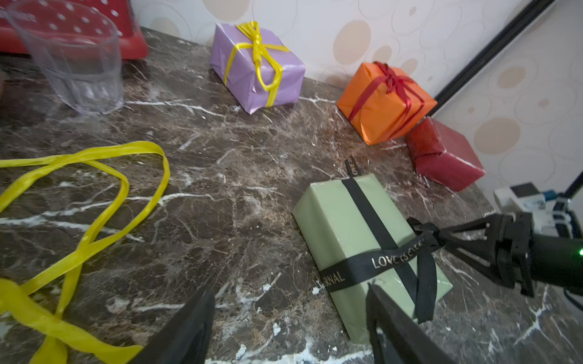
the loose yellow ribbon at (83, 246) lateral position vs fingertips (mm; use signs: + is right):
-190
camera depth of the loose yellow ribbon at (83, 246) (mm):
189
